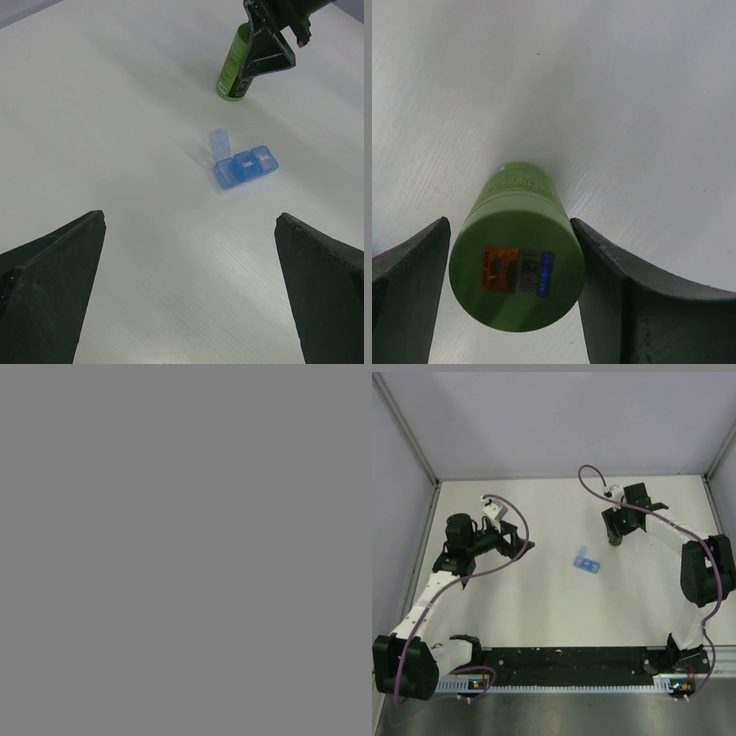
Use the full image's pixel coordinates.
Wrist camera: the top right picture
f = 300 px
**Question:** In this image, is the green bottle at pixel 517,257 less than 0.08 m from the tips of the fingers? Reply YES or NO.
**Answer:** YES

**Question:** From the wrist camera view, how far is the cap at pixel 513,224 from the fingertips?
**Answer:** Distance is 0.05 m.

